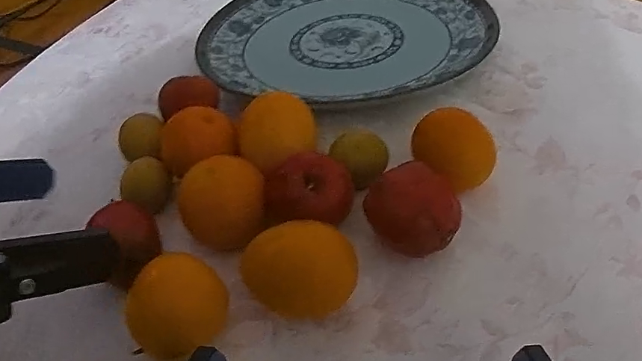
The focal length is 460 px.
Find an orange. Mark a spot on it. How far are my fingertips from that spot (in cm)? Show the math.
Where the fingertips would meet: at (375, 357), depth: about 12.9 cm
Orange: at (302, 266), depth: about 13.8 cm
Ahead = object depth - fingertip depth = 13.8 - 12.9 = 0.9 cm
Right of the fingertips: about -2.2 cm
Down from the fingertips: about -2.6 cm
Straight-line distance = sqrt(ahead^2 + right^2 + down^2) = sqrt(0.9^2 + (-2.2)^2 + (-2.6)^2) = 3.5 cm
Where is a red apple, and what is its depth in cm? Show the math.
Location: (310, 185)
Opposite edges: (264, 186), (354, 189)
Size in the image = sqrt((354 - 264)^2 + (189 - 186)^2) = 90 px
True size: about 3.2 cm
Distance from the camera = focal length * true size / size in the image = 460 * 3.2 / 90 = 16.4 cm
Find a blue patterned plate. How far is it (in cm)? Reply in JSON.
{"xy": [347, 34], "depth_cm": 26.2}
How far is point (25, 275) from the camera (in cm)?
10.3
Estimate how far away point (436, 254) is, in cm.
16.9
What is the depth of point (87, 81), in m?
0.27
